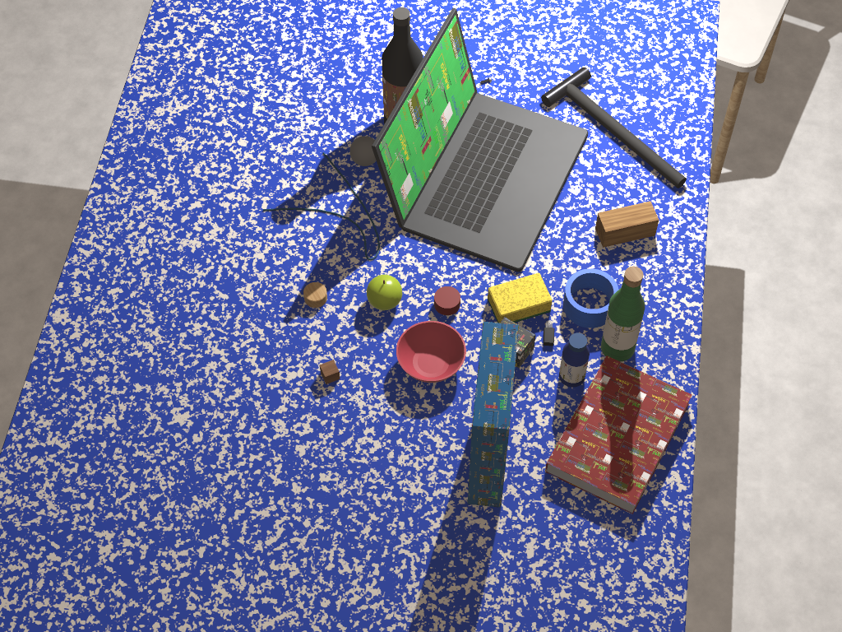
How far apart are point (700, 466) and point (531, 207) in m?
0.972

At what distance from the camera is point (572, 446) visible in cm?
239.8

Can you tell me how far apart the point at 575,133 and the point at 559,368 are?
1.689ft

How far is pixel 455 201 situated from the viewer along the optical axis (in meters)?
2.691

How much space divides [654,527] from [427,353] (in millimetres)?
492

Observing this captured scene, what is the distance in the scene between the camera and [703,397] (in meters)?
3.448

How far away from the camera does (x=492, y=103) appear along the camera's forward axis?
2818 millimetres

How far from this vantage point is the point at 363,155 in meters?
2.709

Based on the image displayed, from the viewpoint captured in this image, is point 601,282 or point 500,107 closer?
point 601,282

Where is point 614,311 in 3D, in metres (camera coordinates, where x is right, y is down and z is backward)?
(0.322, -0.008, -2.409)

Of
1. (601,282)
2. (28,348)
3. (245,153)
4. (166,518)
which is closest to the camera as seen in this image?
(166,518)

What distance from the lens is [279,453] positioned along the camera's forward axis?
2431 millimetres

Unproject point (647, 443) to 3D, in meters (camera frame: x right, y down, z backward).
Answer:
(0.376, 0.211, -2.401)

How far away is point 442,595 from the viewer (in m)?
2.297

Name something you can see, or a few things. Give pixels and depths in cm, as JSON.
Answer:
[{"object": "bottle", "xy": [574, 360], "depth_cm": 242.4}, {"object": "bowl", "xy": [431, 351], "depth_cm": 253.0}]

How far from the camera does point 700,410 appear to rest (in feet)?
11.253

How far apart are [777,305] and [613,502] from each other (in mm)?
1377

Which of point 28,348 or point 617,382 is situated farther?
point 28,348
